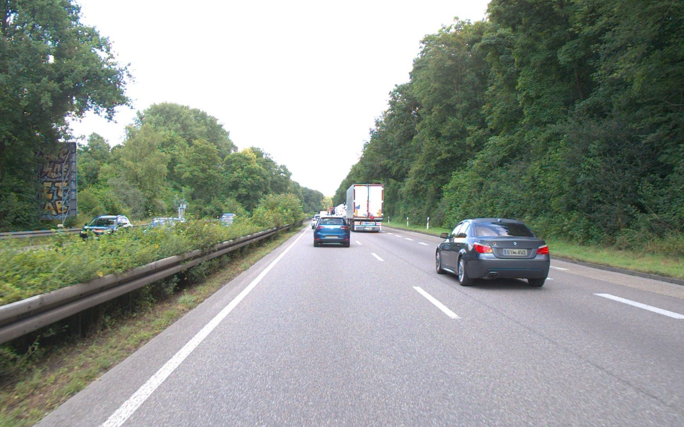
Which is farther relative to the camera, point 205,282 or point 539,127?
point 539,127

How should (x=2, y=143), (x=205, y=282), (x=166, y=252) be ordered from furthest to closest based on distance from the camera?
(x=2, y=143) > (x=205, y=282) > (x=166, y=252)

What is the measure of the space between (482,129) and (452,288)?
4245cm

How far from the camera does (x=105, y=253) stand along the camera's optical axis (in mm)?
8051

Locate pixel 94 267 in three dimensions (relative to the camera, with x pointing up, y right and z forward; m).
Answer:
(-0.55, -2.66, 6.78)

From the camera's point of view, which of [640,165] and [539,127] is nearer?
[640,165]

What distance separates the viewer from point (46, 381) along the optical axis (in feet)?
17.9

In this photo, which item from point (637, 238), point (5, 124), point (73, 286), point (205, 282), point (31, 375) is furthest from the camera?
point (5, 124)

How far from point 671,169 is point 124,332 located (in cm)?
2209

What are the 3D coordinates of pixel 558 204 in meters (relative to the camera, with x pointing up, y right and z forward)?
(0.39, 10.20, 29.82)

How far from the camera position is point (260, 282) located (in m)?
14.0

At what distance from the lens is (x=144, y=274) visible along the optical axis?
9.27 m

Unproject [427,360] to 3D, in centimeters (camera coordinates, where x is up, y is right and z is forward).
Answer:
(-147, 90, 666)

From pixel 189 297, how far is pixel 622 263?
13.4 m

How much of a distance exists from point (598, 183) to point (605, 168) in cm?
91

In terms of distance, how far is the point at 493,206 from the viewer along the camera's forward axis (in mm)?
42978

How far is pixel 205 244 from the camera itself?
13384 millimetres

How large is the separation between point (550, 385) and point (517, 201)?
1317 inches

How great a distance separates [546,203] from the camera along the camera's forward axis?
33.7 metres

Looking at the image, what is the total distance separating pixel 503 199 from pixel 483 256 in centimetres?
2911

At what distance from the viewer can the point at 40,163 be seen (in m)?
43.7

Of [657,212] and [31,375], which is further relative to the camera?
[657,212]

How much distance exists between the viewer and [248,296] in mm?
11409
